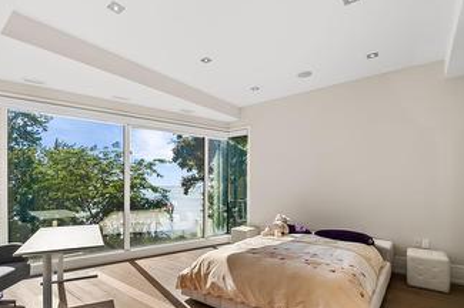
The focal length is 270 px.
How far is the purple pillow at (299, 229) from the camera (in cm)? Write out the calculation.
Edge pixels: (288, 231), (311, 231)
Physical size ≈ 38.4 cm
Apparent size = 311 - 288 = 23 px
Distance from the camera = focal length · physical size / apparent size = 270 · 38.4 / 23 = 450.8 cm
